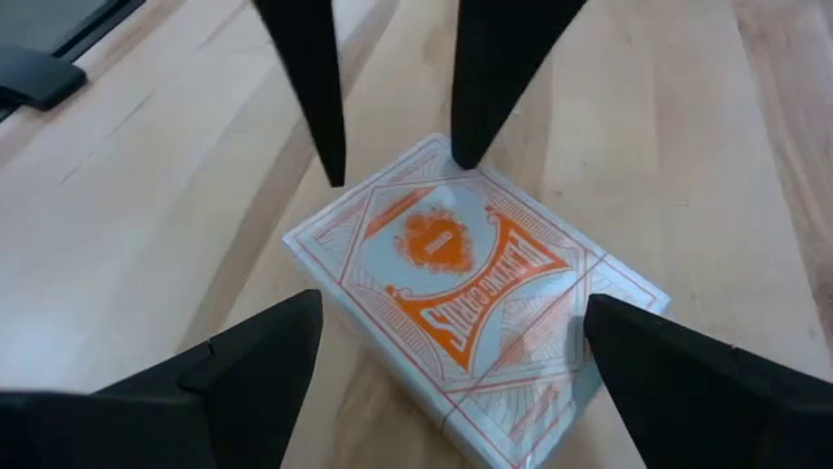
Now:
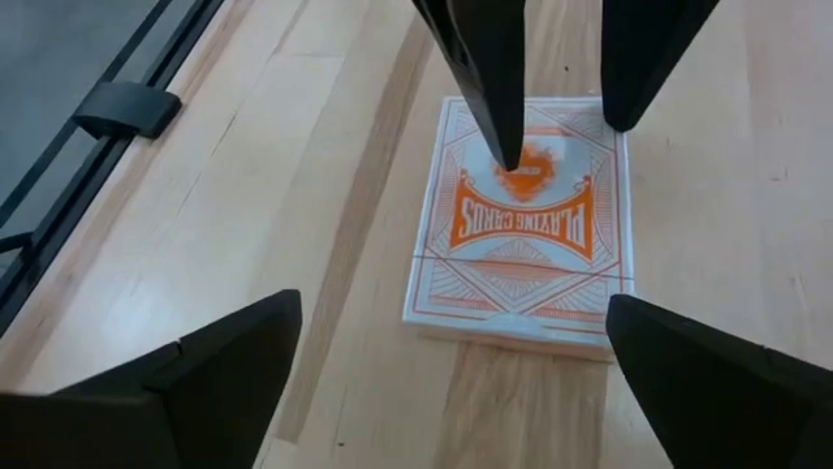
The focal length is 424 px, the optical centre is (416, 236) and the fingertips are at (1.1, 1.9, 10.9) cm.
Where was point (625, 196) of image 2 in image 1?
[539, 207]
